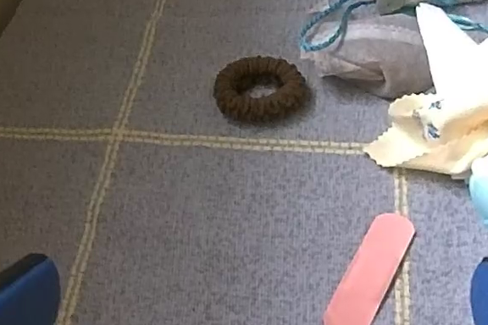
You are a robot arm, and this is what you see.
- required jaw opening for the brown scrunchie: 50 mm
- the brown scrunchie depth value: 341 mm
